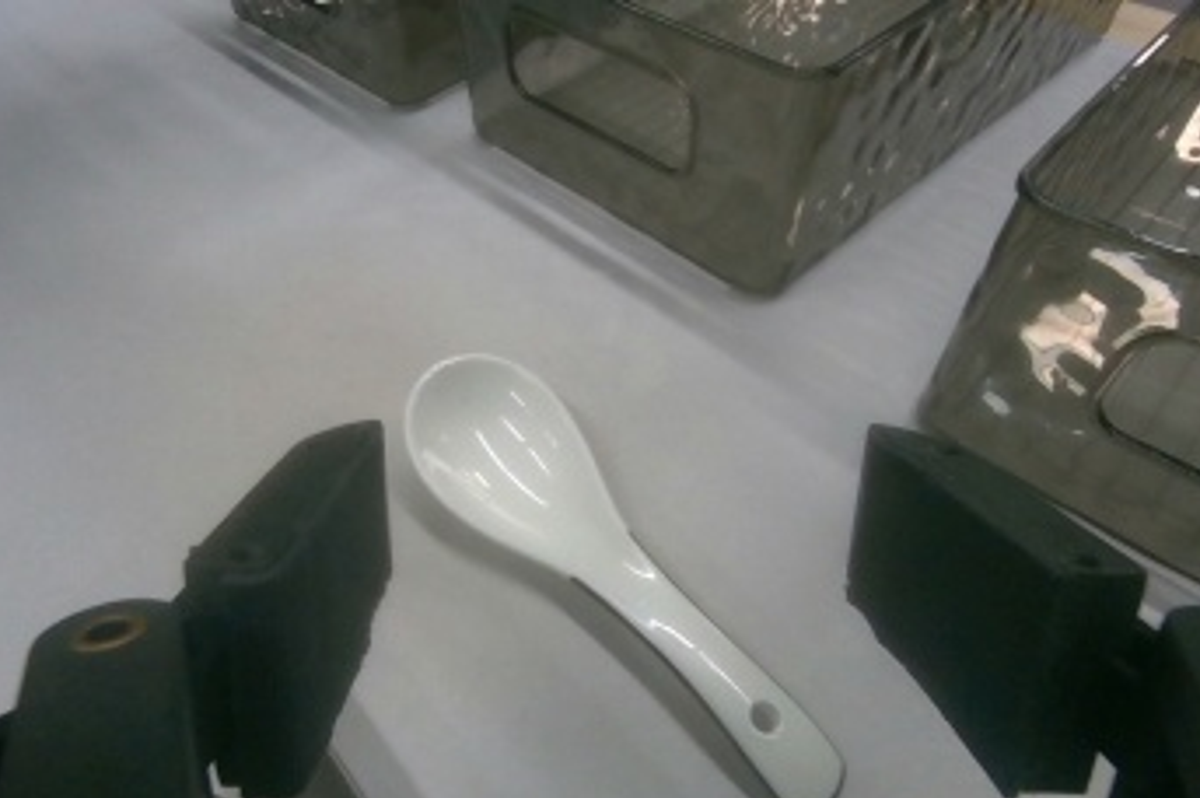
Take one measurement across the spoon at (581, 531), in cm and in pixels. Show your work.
Real span: about 13.4 cm
Opposite edges: (425, 375), (839, 788)
Span in pixels = sqrt((839 - 425)^2 + (788 - 375)^2) = 585 px
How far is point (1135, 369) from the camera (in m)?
0.157
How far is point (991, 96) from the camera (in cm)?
27.9
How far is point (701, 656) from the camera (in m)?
0.164
